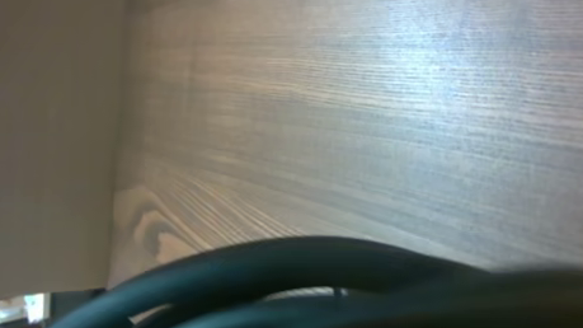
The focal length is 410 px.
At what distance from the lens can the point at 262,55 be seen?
1.430ft

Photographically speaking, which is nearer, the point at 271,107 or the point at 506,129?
the point at 506,129

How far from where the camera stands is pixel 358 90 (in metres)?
0.34

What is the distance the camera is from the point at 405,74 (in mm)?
305

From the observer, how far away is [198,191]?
53.1 cm

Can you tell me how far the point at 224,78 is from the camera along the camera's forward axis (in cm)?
49.1

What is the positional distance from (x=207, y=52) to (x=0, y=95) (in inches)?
14.35

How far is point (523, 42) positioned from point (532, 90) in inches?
1.19

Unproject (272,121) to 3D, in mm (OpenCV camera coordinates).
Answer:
(-19, -43, 421)

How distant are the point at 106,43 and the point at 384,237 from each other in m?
0.62

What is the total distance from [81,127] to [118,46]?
156 mm

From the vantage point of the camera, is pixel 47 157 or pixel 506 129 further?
pixel 47 157

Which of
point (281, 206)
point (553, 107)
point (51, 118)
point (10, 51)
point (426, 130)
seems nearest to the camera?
point (553, 107)

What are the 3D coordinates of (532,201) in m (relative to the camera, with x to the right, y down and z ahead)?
(0.142, 0.022, 0.237)

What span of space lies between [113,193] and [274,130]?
1.577 feet

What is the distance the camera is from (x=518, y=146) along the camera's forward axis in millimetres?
244

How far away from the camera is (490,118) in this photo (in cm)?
25.7

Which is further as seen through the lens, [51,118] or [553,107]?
[51,118]

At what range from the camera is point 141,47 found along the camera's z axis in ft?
2.23

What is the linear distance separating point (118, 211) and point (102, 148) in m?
0.12

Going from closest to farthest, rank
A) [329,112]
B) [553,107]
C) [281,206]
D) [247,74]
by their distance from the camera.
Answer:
1. [553,107]
2. [329,112]
3. [281,206]
4. [247,74]

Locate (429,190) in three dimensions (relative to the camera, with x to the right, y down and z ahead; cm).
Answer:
(9.8, 1.8, 28.8)

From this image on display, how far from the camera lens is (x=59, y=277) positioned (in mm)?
742
